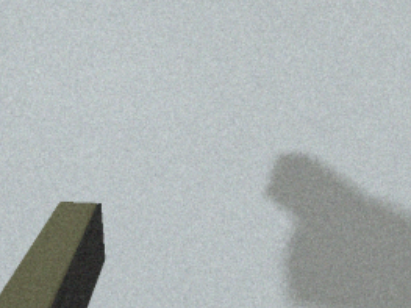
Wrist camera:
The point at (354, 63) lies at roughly 221 millimetres from the camera.
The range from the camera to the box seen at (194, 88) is 214 millimetres.
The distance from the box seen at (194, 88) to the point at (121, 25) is 29 millimetres.
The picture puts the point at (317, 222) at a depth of 215 millimetres.
